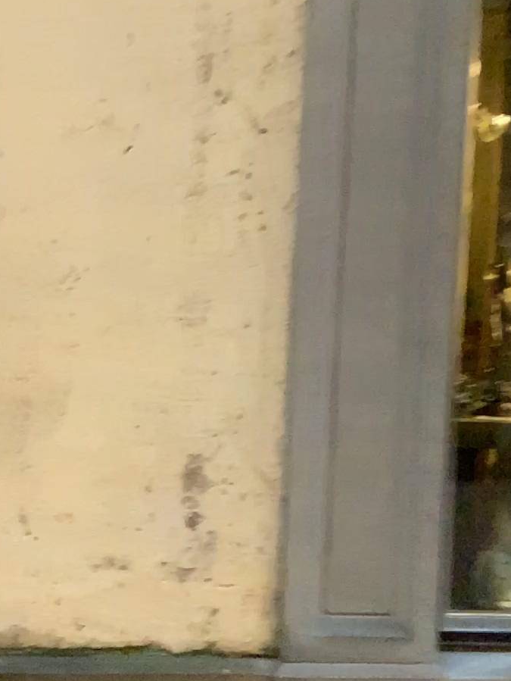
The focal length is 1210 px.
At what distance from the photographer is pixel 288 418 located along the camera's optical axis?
70.2 inches

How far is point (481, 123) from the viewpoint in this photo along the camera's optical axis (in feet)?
6.02

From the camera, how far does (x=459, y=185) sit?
1797mm

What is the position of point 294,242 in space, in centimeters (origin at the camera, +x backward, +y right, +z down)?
(-177, 6, -14)

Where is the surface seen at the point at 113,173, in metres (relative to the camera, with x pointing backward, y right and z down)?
(-1.73, -0.20, -0.24)

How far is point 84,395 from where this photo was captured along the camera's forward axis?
1724 millimetres

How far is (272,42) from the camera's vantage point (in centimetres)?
177

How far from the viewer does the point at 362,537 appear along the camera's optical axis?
1.81 m

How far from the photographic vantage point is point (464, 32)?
1.80m

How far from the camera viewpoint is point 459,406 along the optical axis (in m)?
1.81

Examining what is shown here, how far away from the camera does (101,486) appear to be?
174 centimetres

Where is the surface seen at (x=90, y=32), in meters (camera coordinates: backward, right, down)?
(-1.72, -0.24, -0.44)
